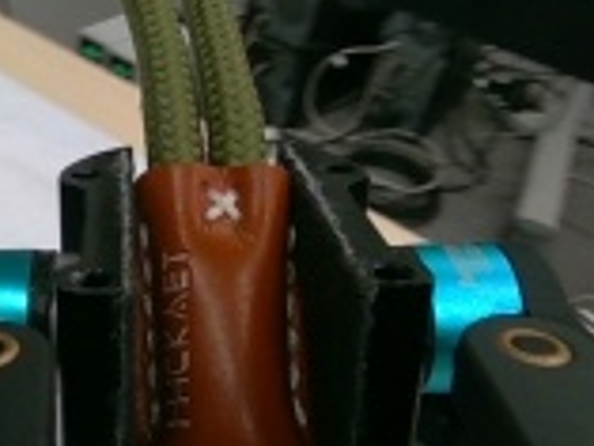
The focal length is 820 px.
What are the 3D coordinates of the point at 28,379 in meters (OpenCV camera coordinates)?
(-0.021, 0.012, 0.062)

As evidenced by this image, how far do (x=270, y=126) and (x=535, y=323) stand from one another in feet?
5.58

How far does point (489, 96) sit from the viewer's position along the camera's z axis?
2034 mm

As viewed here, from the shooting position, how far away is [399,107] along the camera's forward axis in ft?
5.96

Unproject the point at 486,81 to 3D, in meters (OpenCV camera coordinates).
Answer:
(0.425, -0.333, 2.037)

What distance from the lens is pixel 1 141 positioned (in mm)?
435

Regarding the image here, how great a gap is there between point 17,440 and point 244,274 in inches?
1.50

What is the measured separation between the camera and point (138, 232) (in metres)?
0.09

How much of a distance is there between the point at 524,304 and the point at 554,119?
1.93 meters

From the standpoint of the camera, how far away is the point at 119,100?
1.721ft

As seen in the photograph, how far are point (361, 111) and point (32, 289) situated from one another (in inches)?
68.63

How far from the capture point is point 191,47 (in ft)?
0.38

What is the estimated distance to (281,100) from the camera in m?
1.73

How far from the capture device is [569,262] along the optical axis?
1641mm

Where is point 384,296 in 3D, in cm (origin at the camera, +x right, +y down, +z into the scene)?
(0.7, 0.7, 7.7)

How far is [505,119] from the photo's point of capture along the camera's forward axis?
6.561 ft

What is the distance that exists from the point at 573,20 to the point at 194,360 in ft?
0.59
